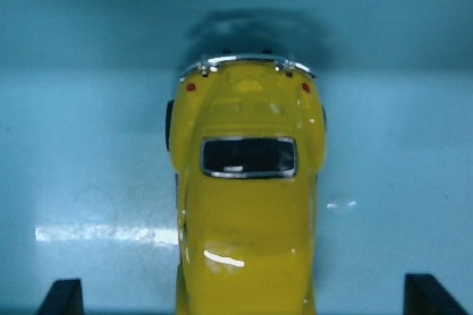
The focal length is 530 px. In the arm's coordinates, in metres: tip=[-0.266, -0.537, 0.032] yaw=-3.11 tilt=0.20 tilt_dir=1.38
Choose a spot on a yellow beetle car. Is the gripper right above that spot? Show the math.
Yellow beetle car: at (245, 116)
Going straight down, the gripper lands at: (239, 288)
Offset right in the picture ≈ 0.002 m
Offset up in the picture ≈ 0.055 m
Picture right, in the arm's axes = (cos(yaw), sin(yaw)) = (cos(-3.11), sin(-3.11)) = (-1.000, -0.032)
Picture up, in the arm's axes = (-sin(yaw), cos(yaw)) = (0.032, -1.000)
Move = offset right × picture right + offset up × picture up = 0.002 × (-1.000, -0.032) + 0.055 × (0.032, -1.000) = (0.000, -0.055) m
New position = tip + move = (-0.266, -0.537) + (0.000, -0.055) = (-0.266, -0.592) m
Length of the move = √(0.000² + (-0.055)²) = 0.055 m
Lined up (within 0.02 m)? 0.055 ≥ 0.02, so no
